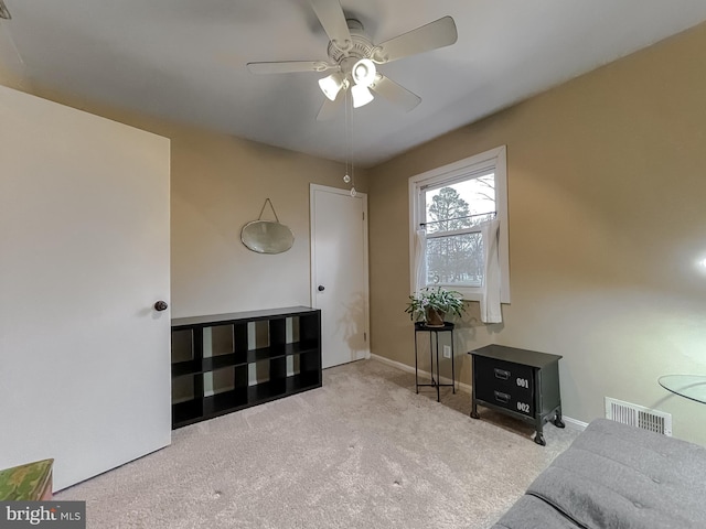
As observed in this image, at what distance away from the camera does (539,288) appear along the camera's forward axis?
2.36m

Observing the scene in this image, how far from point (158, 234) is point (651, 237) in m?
3.11

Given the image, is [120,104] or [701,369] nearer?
[701,369]

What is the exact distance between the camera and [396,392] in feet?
9.34

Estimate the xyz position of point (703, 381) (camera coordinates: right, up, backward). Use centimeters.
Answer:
(182, -61, -158)

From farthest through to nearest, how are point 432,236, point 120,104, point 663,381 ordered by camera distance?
1. point 432,236
2. point 120,104
3. point 663,381

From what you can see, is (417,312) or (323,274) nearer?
(417,312)

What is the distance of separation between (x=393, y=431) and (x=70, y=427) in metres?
1.93

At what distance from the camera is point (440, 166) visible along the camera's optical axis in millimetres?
3102

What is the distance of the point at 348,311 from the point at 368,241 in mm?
950

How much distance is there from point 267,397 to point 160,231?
5.49ft

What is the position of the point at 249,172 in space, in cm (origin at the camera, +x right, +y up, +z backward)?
(-106, 95, -311)

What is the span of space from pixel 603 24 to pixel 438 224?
1.84 m

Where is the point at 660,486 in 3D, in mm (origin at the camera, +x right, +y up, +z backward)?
(986, -713, -971)

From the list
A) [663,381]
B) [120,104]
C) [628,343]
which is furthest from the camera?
[120,104]

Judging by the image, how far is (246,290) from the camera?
3.08 meters

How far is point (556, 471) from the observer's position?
3.54 feet

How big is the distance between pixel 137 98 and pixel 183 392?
8.04ft

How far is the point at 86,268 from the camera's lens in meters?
1.72

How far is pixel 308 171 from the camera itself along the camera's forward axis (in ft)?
11.5

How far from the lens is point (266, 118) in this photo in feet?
8.71

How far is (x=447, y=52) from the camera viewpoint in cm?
189

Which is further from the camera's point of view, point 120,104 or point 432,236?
point 432,236
